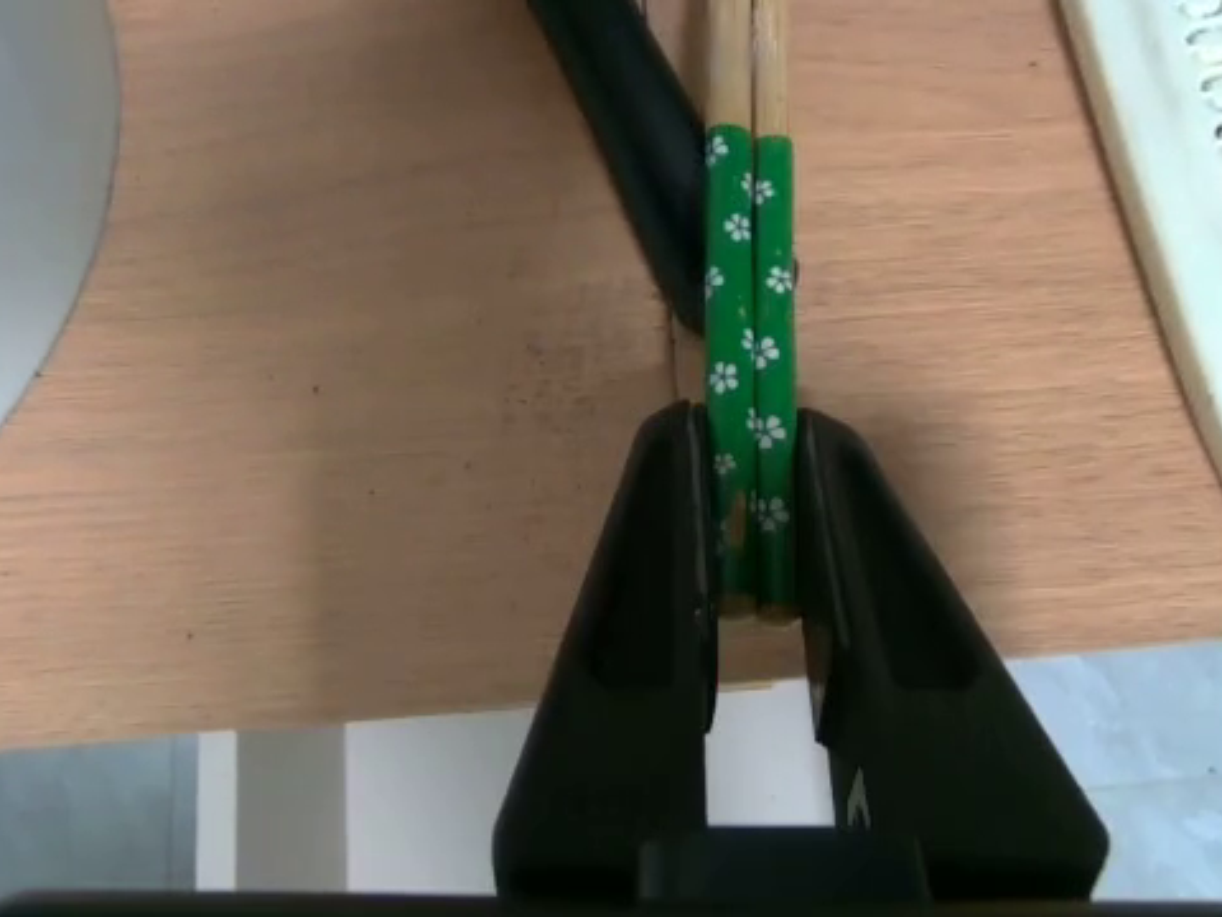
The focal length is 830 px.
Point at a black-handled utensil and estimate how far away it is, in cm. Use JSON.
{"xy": [614, 128], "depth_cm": 13.2}
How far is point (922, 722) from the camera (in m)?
0.075
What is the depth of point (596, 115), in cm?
13.4
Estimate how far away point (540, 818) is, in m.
0.068
